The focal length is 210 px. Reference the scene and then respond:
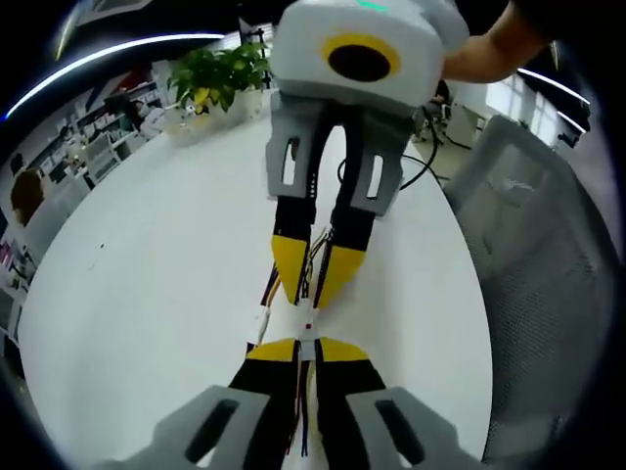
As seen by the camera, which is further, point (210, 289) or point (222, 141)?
point (222, 141)

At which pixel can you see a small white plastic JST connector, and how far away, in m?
[308,343], 0.117 m

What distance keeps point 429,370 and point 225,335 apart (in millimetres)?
177

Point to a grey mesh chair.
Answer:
[548,274]

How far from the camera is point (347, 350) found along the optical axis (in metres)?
0.087

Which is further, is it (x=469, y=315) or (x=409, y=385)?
(x=469, y=315)

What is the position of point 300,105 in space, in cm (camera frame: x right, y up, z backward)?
(-0.5, 7.5, -9.5)

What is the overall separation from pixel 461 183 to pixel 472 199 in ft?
0.105

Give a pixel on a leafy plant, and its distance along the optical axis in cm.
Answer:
[221,75], 43.1 cm

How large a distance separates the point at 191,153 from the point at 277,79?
52.3 centimetres

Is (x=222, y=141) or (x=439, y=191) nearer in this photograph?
(x=439, y=191)

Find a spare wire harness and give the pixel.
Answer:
(264, 308)

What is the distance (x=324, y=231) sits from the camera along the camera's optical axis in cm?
22.9

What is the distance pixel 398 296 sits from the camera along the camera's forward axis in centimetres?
17.5

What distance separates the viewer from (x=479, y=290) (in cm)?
16.6

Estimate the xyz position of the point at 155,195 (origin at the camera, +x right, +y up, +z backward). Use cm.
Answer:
(-32.1, 9.6, -32.9)

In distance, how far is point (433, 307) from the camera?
16.2 cm

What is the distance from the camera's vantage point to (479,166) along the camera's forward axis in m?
0.224

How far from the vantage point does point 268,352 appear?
8.6cm

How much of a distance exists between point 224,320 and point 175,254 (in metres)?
0.122

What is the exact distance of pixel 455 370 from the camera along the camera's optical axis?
4.68 inches
